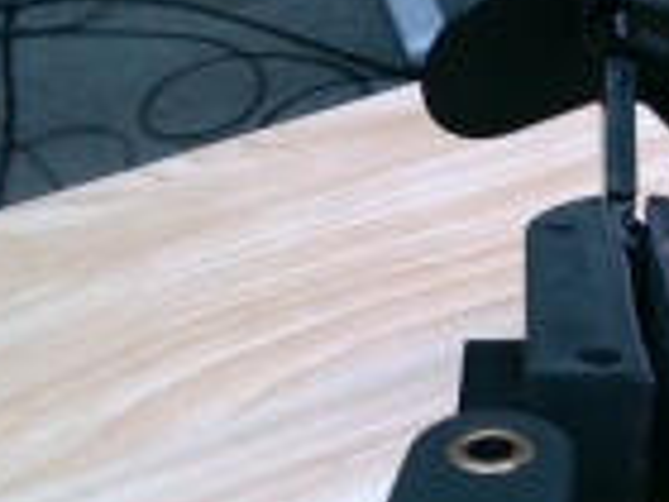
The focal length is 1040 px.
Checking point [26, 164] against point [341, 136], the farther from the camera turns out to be point [26, 164].
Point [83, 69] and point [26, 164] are 0.197 metres apart.
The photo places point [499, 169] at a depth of 0.387 metres.
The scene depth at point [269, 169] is 0.413 metres.
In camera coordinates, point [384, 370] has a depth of 0.338 metres.
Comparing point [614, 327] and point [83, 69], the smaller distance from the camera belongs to point [614, 327].
